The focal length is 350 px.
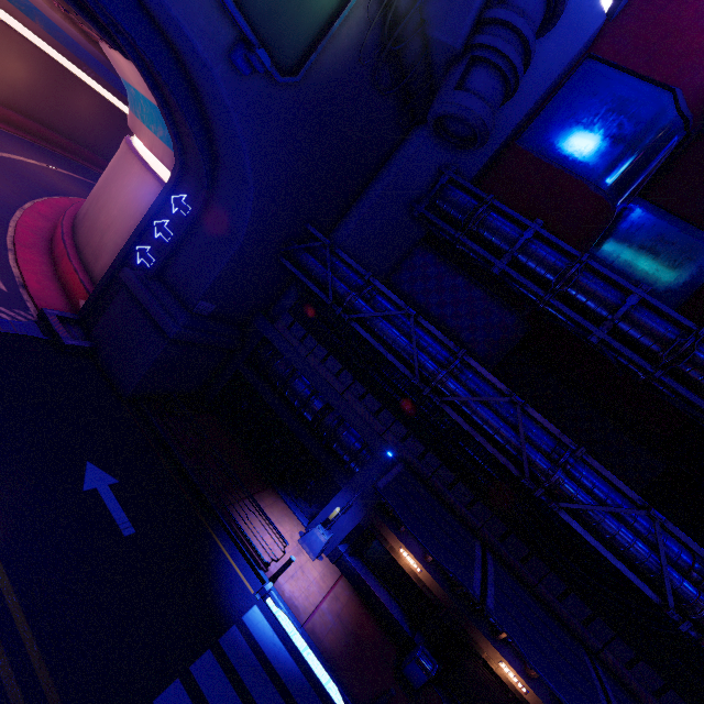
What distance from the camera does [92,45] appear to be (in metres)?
33.2

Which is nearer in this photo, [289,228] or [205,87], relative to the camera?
[205,87]

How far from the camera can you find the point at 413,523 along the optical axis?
10.6 metres

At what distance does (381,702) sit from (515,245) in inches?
705

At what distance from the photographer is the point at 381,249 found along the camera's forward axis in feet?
61.4

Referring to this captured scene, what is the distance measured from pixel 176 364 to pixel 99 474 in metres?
5.56

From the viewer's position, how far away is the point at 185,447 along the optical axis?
15070 millimetres

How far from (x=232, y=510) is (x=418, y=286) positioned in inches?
544

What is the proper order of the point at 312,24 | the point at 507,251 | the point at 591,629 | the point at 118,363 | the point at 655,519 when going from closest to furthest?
the point at 312,24
the point at 655,519
the point at 591,629
the point at 118,363
the point at 507,251

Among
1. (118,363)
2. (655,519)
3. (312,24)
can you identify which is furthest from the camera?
(118,363)

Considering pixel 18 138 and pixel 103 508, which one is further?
pixel 18 138

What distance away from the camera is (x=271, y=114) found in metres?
11.6

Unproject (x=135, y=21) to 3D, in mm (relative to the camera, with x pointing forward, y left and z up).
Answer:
(9758, 5992, 9163)

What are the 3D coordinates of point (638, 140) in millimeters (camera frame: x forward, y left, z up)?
(17000, -13839, 10227)

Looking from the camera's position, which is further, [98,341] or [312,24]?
[98,341]

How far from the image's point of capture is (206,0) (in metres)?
8.48

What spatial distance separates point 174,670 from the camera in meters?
8.76

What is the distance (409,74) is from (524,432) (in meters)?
14.6

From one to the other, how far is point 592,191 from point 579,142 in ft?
9.39

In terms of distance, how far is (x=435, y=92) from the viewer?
1589 centimetres

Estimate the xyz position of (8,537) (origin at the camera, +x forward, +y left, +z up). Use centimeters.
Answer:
(862, 842, -454)

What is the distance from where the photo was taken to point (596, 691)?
387 inches

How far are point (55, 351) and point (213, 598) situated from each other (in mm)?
11752
